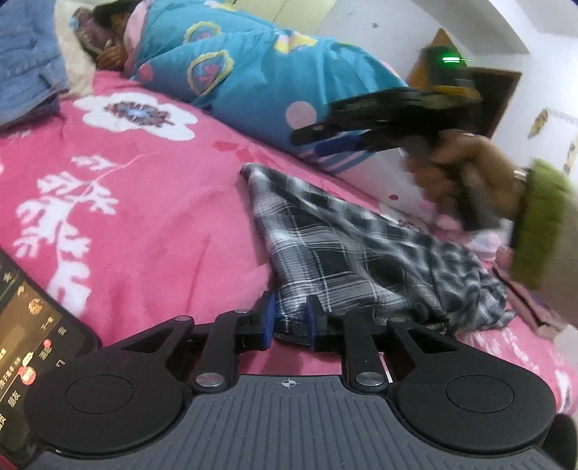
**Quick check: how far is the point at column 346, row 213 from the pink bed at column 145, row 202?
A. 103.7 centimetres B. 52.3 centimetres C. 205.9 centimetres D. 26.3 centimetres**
D

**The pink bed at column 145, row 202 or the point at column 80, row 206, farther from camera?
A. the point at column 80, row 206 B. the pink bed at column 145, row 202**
B

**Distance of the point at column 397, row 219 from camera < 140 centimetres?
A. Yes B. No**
A

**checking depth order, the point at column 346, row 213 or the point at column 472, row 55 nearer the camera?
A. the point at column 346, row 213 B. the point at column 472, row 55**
A

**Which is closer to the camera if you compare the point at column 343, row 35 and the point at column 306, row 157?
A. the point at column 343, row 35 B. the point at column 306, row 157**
B

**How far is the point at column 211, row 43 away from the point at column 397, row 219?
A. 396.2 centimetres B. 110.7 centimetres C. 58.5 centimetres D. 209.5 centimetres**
C

